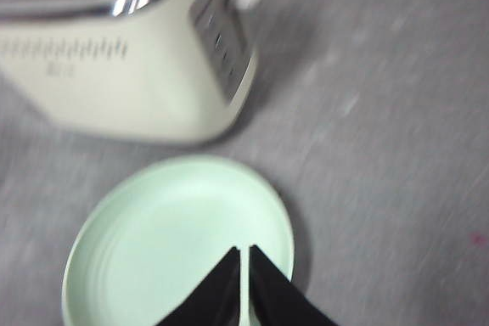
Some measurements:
fingertip plane to the plate at pixel (168,243): 0.199 meters.
the plate at pixel (168,243) side-to-side offset: 0.069 meters left.
